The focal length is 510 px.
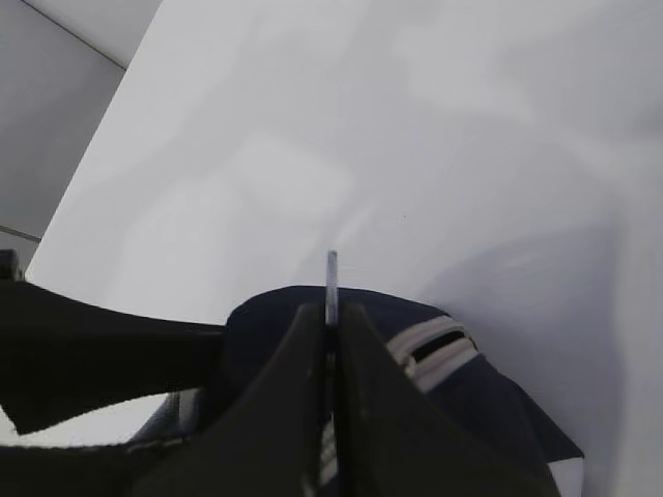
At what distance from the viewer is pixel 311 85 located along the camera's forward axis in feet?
1.57

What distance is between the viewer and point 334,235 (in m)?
0.41

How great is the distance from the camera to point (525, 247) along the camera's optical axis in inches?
13.01

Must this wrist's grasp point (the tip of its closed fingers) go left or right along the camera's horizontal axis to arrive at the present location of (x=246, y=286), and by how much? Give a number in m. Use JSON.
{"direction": "left", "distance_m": 0.074}

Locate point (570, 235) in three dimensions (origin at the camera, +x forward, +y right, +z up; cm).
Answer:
(31.8, 14.7, -0.4)

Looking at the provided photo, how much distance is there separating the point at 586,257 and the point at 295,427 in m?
0.29

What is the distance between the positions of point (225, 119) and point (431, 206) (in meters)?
0.26

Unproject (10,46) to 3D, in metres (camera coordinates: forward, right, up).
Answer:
(0.942, -0.595, 0.338)

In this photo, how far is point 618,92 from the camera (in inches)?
12.98

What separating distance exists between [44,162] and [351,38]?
837mm

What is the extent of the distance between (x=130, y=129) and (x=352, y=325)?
0.58 m

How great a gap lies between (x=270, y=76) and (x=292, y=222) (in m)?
0.17

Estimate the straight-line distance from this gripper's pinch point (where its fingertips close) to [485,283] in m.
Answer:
0.24

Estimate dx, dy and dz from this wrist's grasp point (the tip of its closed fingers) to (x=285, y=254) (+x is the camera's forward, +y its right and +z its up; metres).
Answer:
(0.309, -0.040, 0.005)

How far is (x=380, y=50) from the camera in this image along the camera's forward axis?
44.7 centimetres

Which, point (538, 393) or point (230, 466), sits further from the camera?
point (538, 393)

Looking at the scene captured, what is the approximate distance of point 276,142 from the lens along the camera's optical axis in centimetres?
47.7

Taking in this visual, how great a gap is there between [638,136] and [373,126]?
0.19m

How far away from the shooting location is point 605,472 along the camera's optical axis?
0.27 m

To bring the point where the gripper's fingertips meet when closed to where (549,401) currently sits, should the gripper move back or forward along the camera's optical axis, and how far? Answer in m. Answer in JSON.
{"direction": "forward", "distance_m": 0.175}

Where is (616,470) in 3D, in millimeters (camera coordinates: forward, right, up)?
(270, 150, -128)

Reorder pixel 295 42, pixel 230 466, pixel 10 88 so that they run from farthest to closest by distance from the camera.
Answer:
pixel 10 88, pixel 295 42, pixel 230 466

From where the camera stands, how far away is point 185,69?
0.59m

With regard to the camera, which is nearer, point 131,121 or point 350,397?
point 350,397

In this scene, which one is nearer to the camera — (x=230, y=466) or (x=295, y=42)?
(x=230, y=466)

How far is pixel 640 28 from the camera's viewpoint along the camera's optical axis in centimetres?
33.4

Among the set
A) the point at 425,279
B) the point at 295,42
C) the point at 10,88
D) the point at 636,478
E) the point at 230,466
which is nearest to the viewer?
the point at 230,466
